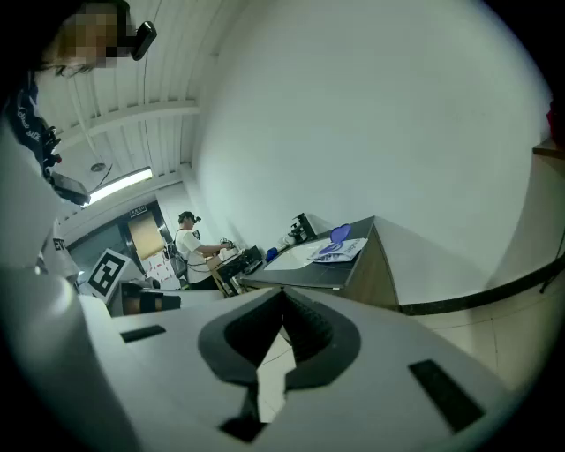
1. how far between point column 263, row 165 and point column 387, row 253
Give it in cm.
Best guess: 99.5 cm.
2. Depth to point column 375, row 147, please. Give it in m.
Around 0.462 m.
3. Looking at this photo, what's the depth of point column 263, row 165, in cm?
Depth: 96.2 cm.
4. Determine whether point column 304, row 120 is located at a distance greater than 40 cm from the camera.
Yep.
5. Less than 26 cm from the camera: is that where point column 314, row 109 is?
Nope.
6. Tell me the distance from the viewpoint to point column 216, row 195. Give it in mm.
Looks like 1766 mm.
